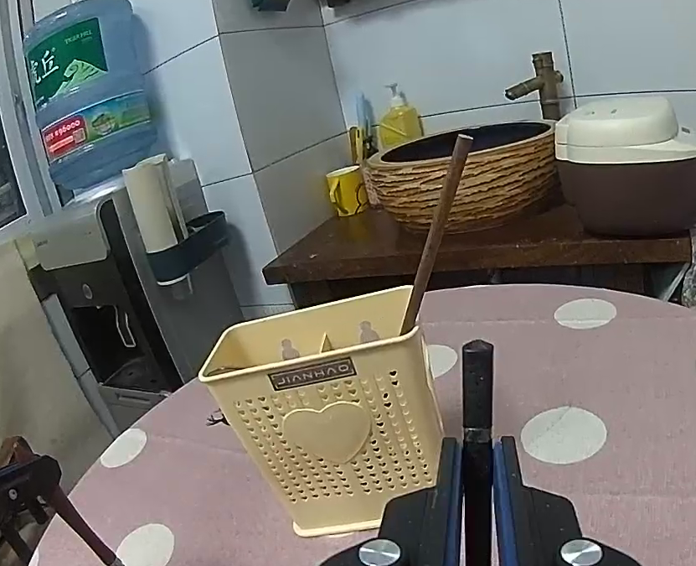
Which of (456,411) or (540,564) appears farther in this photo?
(456,411)

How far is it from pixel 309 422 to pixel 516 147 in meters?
0.622

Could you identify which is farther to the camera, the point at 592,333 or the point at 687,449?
the point at 592,333

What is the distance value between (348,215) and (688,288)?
0.774m

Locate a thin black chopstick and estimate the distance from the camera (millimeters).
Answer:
(476, 501), 108 millimeters

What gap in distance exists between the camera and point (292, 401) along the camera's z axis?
304mm

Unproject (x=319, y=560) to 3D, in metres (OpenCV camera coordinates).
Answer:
(-0.029, 0.195, 0.331)

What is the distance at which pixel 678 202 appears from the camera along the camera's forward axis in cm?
60.4

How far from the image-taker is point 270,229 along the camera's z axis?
106.7cm

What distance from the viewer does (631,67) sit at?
926mm

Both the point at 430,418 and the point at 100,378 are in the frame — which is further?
the point at 100,378

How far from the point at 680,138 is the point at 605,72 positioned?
0.460m

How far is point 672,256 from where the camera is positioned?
2.094 feet

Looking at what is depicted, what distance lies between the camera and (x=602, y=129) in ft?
2.002

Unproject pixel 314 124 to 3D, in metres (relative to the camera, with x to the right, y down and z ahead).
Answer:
(-0.092, -0.377, 1.201)

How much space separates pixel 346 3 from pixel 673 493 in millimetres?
1256

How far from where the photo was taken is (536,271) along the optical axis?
807 mm

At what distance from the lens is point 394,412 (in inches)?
11.81
